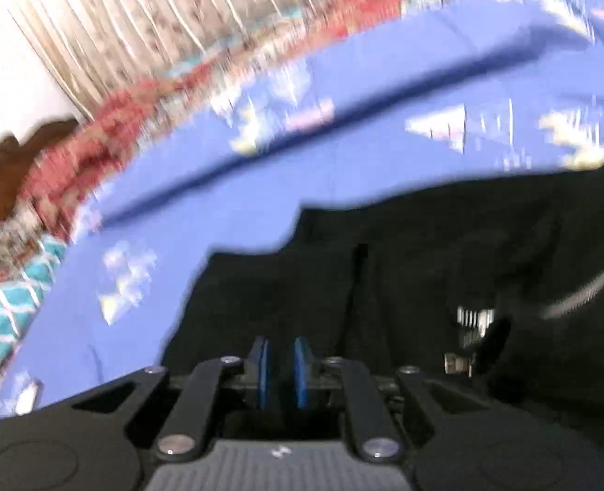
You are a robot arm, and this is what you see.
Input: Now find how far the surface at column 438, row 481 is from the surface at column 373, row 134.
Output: Around 44.4 cm.
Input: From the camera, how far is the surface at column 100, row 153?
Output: It's roughly 88.3 cm from the lens.
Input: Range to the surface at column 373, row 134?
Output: About 44.0 cm from the camera.
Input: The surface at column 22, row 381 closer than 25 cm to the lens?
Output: no
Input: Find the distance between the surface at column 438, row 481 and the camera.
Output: Maybe 4.4 cm.
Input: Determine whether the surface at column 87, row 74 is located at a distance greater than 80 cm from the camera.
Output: yes
